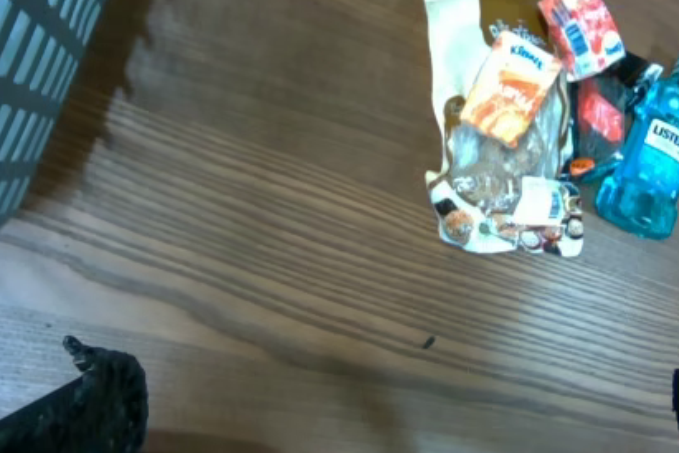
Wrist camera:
Question: Tell me: right or left, which direction moves the gripper away from the bottle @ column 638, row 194?
Answer: Left

Question: To bring the bottle to the packet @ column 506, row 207, is the motion to the right or to the left in the image?
Answer: Left

Question: Is a 60 centimetres forward movement of the gripper going to overshoot the packet with the fingertips?
Answer: Yes

